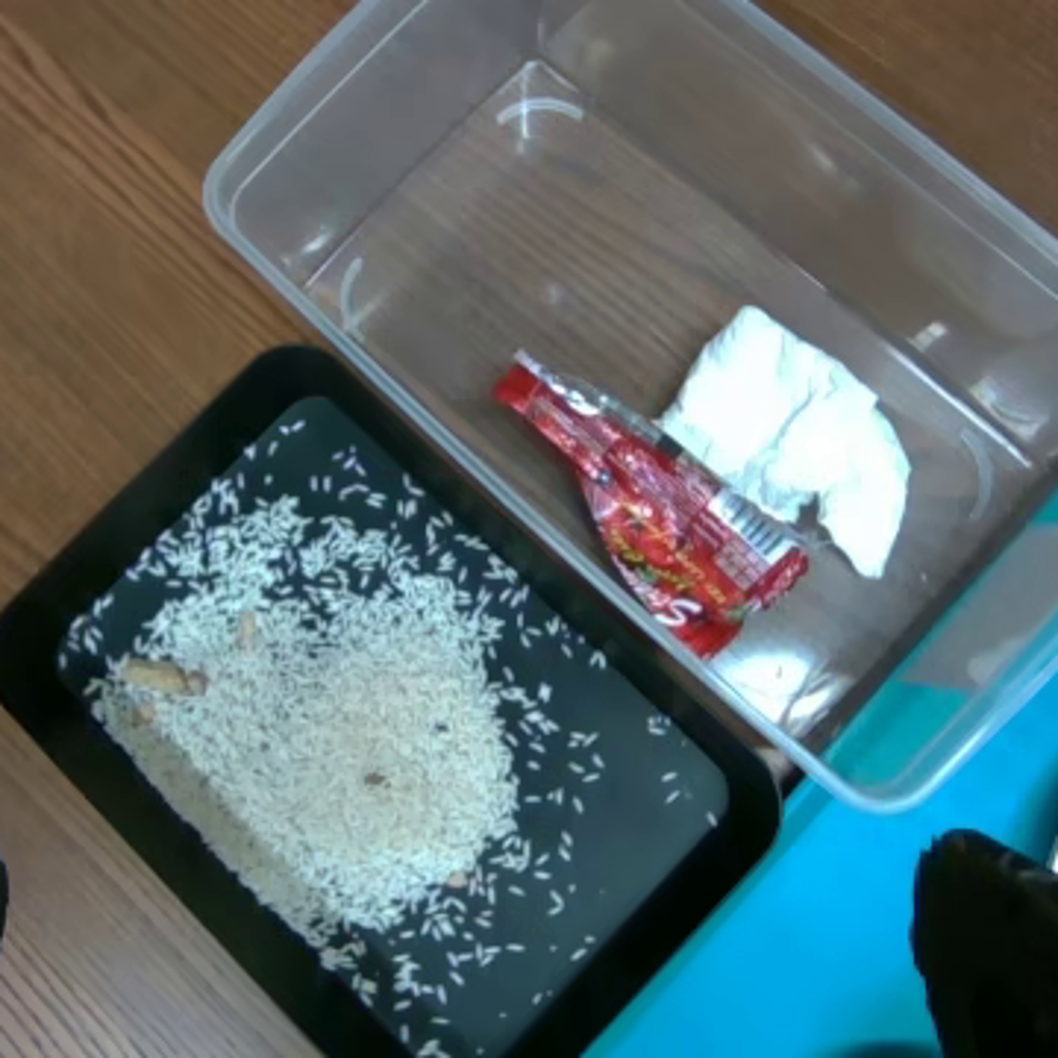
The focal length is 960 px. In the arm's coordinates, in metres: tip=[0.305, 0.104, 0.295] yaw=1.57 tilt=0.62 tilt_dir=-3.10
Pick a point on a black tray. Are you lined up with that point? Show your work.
Black tray: pixel (659, 900)
Where the gripper would land if lowered vertically: (483, 738)
Error right in the picture ~ 0.070 m
Error up in the picture ~ -0.062 m
Picture right, in the arm's axes = (cos(yaw), sin(yaw)) = (cos(1.57), sin(1.57)) = (0.001, 1.000)
Picture up, in the arm's axes = (-sin(yaw), cos(yaw)) = (-1.000, 0.001)
Move = error right * picture right + error up * picture up = 0.070 * (0.001, 1.000) + (-0.062) * (-1.000, 0.001) = (0.062, 0.070) m
Goal = tip + move = (0.305, 0.104) + (0.062, 0.070) = (0.367, 0.174) m
Distance to move = sqrt(0.062**2 + 0.070**2) = 0.094 m
Lined up (within 0.02 m)? 0.094 >= 0.02, so no
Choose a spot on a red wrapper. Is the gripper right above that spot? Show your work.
Red wrapper: pixel (712, 559)
Where the gripper would land if lowered vertically: (483, 738)
Error right in the picture ~ 0.087 m
Error up in the picture ~ 0.069 m
Picture right, in the arm's axes = (cos(yaw), sin(yaw)) = (cos(1.57), sin(1.57)) = (0.001, 1.000)
Picture up, in the arm's axes = (-sin(yaw), cos(yaw)) = (-1.000, 0.001)
Move = error right * picture right + error up * picture up = 0.087 * (0.001, 1.000) + 0.069 * (-1.000, 0.001) = (-0.069, 0.087) m
Goal = tip + move = (0.305, 0.104) + (-0.069, 0.087) = (0.236, 0.191) m
Distance to move = sqrt((-0.069)**2 + 0.087**2) = 0.111 m
Lined up (within 0.02 m)? 0.111 >= 0.02, so no
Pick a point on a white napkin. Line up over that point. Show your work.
White napkin: pixel (777, 421)
Where the gripper would land if lowered vertically: (483, 738)
Error right in the picture ~ 0.114 m
Error up in the picture ~ 0.124 m
Picture right, in the arm's axes = (cos(yaw), sin(yaw)) = (cos(1.57), sin(1.57)) = (0.001, 1.000)
Picture up, in the arm's axes = (-sin(yaw), cos(yaw)) = (-1.000, 0.001)
Move = error right * picture right + error up * picture up = 0.114 * (0.001, 1.000) + 0.124 * (-1.000, 0.001) = (-0.124, 0.114) m
Goal = tip + move = (0.305, 0.104) + (-0.124, 0.114) = (0.181, 0.218) m
Distance to move = sqrt((-0.124)**2 + 0.114**2) = 0.168 m
Lined up before the move (within 0.02 m)? 0.168 >= 0.02, so no
